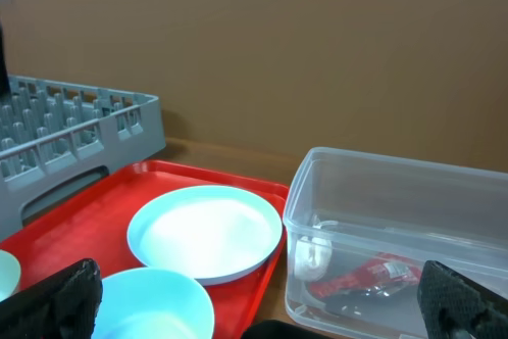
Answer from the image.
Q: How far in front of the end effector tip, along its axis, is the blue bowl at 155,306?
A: The approach-axis offset between the TCP and the blue bowl at 155,306 is 138 mm.
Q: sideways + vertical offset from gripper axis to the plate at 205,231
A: In the gripper frame, pointing the fingers straight at the plate at 205,231 calls for a shift of 70 mm left and 189 mm down.
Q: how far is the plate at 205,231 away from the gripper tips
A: Distance from the fingertips to the plate at 205,231: 334 mm.
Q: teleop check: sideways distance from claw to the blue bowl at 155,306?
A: I need to move sideways to line up with the blue bowl at 155,306, and the move is 94 mm left.
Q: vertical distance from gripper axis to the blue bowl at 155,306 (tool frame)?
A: In gripper coordinates, the vertical delta from the gripper's pointing axis to the blue bowl at 155,306 is 175 mm down.
